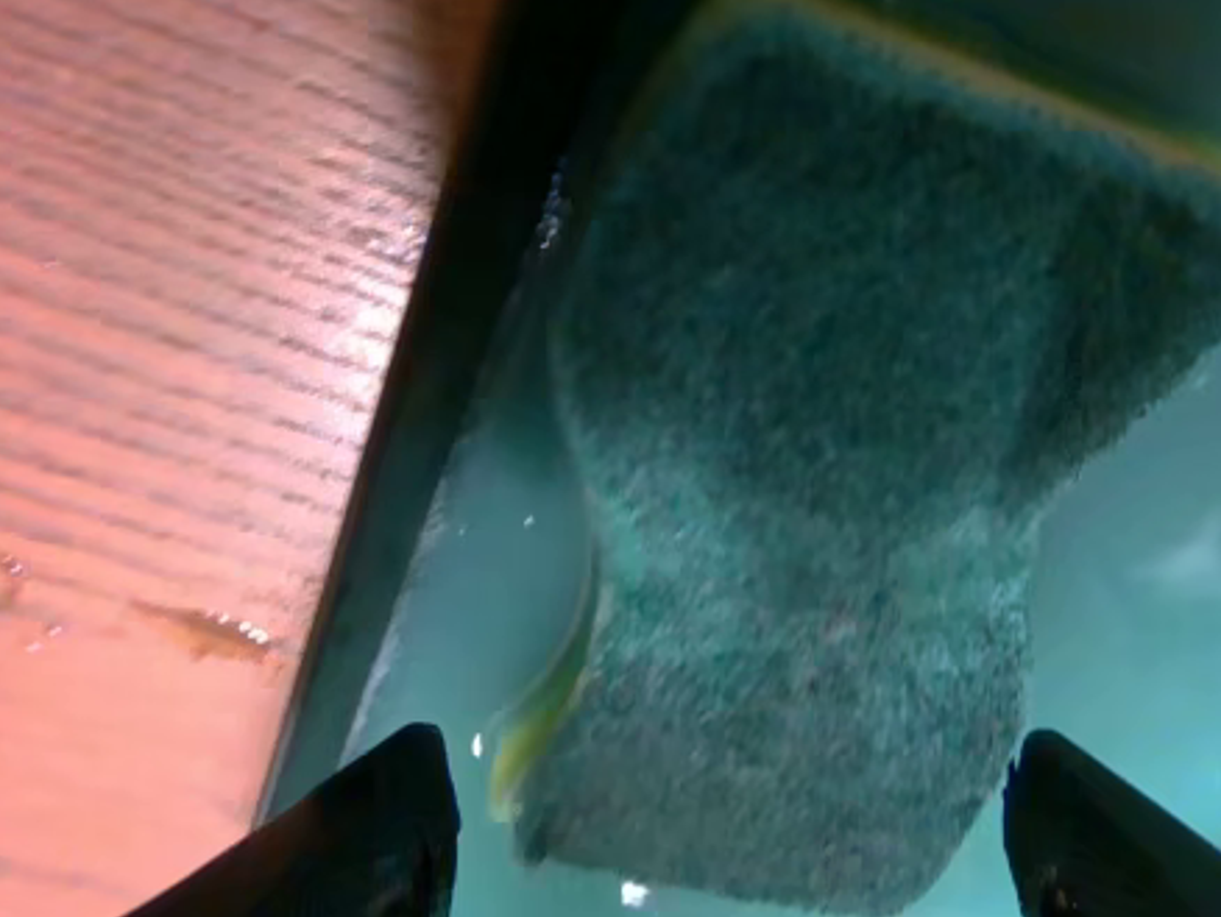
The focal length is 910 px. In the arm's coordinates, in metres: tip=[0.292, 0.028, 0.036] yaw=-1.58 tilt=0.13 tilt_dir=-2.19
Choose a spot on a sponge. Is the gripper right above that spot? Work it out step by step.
Sponge: pixel (912, 268)
Spot straight below the gripper: (709, 657)
Offset right in the image: about 0.021 m
Offset up in the image: about 0.048 m
Image right, in the arm's axes = (cos(yaw), sin(yaw)) = (cos(-1.58), sin(-1.58)) = (-0.009, -1.000)
Image up, in the arm's axes = (-sin(yaw), cos(yaw)) = (1.000, -0.009)
Move = offset right * image right + offset up * image up = 0.021 * (-0.009, -1.000) + 0.048 * (1.000, -0.009) = (0.048, -0.021) m
Target = tip + move = (0.292, 0.028) + (0.048, -0.021) = (0.340, 0.007) m
Distance to move = sqrt(0.048^2 + (-0.021)^2) = 0.052 m
Lined up (within 0.02 m)? 0.052 >= 0.02, so no
